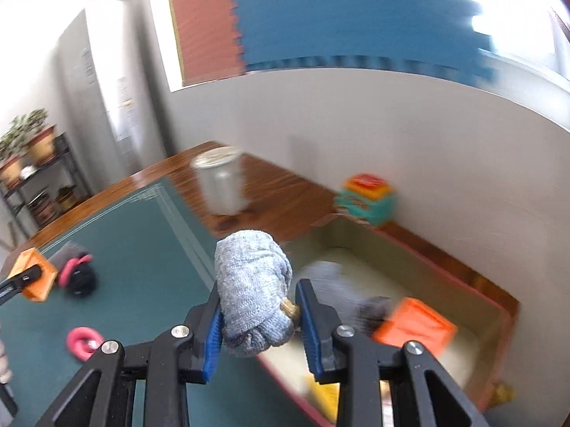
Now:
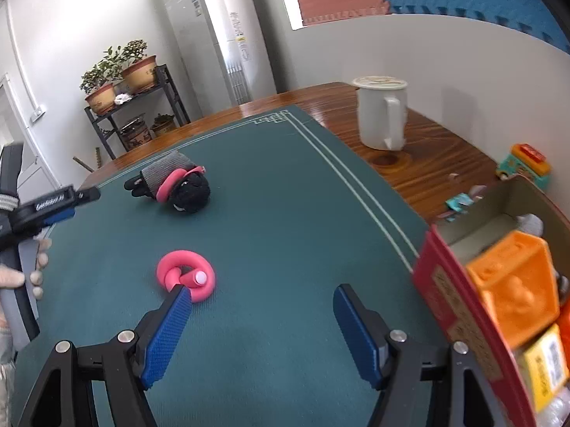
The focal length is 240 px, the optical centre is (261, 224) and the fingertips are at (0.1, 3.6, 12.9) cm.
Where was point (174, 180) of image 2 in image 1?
[69, 269]
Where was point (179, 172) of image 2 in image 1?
[72, 262]
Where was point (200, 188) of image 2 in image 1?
[87, 277]
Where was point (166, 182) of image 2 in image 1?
[64, 271]
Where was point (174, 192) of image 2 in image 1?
[70, 280]
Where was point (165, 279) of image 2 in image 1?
[75, 350]
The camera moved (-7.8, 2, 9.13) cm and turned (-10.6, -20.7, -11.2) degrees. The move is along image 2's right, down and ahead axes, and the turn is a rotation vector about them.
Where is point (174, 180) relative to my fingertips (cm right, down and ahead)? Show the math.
Match in image 1: (69, 269)
Lens distortion: too large to triangulate
Depth ≈ 31.8 cm
Right of the camera ≈ -12.2 cm
Down from the camera ≈ -6.2 cm
From the fingertips = (right, down, depth) - fingertips = (-12.2, -6.2, 31.8) - (0.1, 3.6, 12.9) = (-12.3, -9.8, 18.9) cm
Would the fingertips close on that exact spot? no
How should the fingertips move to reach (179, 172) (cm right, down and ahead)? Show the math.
Match in image 1: (72, 262)
Lens distortion: too large to triangulate
Depth ≈ 32.8 cm
Right of the camera ≈ -12.0 cm
Down from the camera ≈ -7.6 cm
From the fingertips = (right, down, depth) - fingertips = (-12.0, -7.6, 32.8) - (0.1, 3.6, 12.9) = (-12.1, -11.2, 19.9) cm
Would the fingertips close on that exact spot? no
